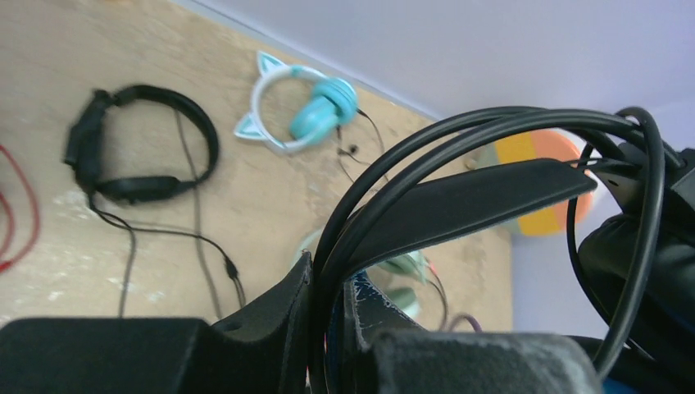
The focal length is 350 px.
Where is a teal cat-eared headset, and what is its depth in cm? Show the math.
Position in the image: (329, 111)
Endpoints: (251, 96), (340, 125)
Size in pixels = sqrt((340 - 251)^2 + (125 - 96)^2) = 94 px
Physical size ≈ 15.6 cm
Distance from the camera = focal length * physical size / size in pixels = 350 * 15.6 / 94 = 58.1 cm
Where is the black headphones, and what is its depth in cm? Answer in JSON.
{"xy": [141, 189], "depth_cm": 43.2}
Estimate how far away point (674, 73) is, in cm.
65.5
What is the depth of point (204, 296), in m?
0.51
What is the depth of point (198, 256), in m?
0.52
